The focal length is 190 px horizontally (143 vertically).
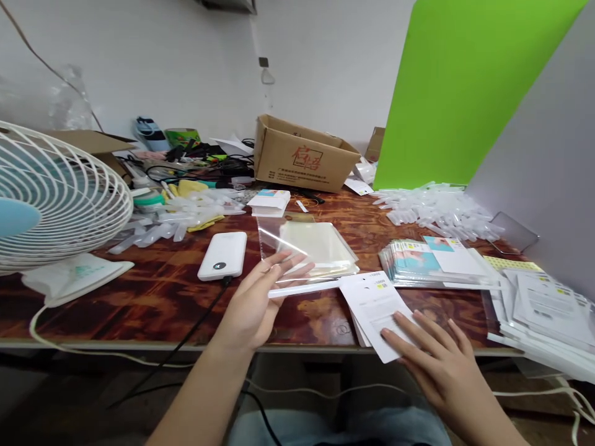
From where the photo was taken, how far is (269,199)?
0.618 meters

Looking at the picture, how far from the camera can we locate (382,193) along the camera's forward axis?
701 millimetres

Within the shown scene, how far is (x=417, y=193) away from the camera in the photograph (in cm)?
64.3

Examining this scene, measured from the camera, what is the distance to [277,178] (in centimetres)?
65.9

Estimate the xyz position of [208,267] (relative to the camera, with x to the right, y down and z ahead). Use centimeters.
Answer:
(-15.5, 10.8, 38.9)

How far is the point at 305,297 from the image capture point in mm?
342

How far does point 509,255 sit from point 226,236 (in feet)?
2.285

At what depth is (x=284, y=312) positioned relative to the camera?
32.4 cm

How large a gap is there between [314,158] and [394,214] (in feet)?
1.126

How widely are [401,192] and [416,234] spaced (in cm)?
27.3

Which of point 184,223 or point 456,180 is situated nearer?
point 184,223

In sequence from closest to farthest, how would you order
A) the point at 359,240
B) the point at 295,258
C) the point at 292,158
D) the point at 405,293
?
the point at 295,258
the point at 405,293
the point at 359,240
the point at 292,158

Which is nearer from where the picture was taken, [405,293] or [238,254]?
[405,293]

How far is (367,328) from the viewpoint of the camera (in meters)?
0.253

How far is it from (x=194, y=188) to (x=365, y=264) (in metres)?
0.559

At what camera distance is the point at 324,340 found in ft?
0.891

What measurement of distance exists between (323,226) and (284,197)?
22.8cm

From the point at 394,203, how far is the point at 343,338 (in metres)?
0.547

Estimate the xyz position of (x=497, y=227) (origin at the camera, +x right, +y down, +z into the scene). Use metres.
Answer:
(0.568, 0.018, 0.455)

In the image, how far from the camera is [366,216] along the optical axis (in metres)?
0.576

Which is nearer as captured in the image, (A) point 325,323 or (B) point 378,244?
(A) point 325,323

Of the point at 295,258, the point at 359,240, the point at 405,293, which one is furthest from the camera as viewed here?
the point at 359,240

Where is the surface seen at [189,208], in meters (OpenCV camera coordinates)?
(-0.275, -0.051, 0.578)
